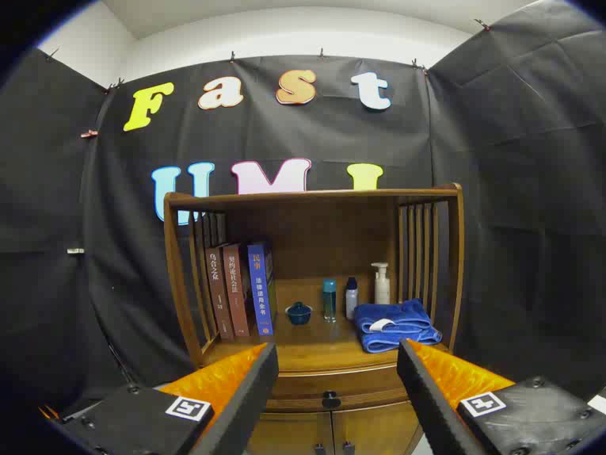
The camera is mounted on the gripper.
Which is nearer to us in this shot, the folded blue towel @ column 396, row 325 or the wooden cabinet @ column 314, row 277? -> The folded blue towel.
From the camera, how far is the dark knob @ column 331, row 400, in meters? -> About 0.399 m.
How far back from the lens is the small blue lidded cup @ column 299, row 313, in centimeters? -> About 66.8 cm.
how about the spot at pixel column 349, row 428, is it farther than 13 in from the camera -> Yes.
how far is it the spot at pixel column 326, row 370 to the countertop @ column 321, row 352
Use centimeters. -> About 8.0 cm.
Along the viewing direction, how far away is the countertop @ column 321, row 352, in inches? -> About 20.3 in.
